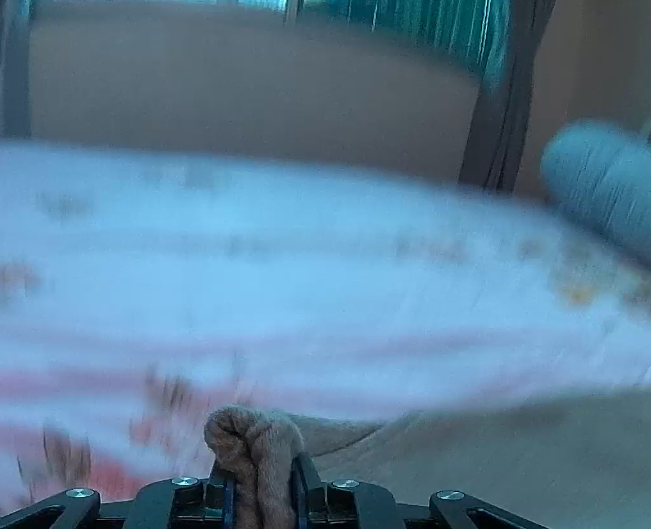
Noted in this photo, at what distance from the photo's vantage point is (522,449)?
239 mm

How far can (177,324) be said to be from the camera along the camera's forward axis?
1.009 feet

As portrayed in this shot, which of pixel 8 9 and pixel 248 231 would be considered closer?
pixel 248 231

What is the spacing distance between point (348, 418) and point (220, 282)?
183mm

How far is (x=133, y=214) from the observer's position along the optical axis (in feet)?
1.77

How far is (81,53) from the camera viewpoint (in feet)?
3.94

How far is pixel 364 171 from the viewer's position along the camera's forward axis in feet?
5.35

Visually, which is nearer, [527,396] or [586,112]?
[527,396]

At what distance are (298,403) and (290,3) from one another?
1.55 metres

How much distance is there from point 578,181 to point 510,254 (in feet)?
2.22

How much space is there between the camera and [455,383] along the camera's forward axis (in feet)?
0.99

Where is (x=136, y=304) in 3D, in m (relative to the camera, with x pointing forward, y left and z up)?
(0.326, 0.135, -0.026)

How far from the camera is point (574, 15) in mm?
1701

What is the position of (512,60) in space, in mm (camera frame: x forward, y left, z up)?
(1613, -720, 793)

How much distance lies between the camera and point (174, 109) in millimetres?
1349

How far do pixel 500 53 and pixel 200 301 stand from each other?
1.70 m

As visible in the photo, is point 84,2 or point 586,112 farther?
point 586,112

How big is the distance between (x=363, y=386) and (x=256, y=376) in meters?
0.07

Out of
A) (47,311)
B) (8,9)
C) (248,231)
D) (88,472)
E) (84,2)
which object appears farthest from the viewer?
(84,2)

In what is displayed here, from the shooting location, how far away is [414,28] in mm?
1691

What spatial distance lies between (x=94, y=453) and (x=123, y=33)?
1.40 metres

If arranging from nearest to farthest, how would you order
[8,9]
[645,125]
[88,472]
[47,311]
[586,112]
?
1. [88,472]
2. [47,311]
3. [8,9]
4. [645,125]
5. [586,112]

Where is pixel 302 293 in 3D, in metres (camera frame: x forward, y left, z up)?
(0.396, 0.019, -0.024)
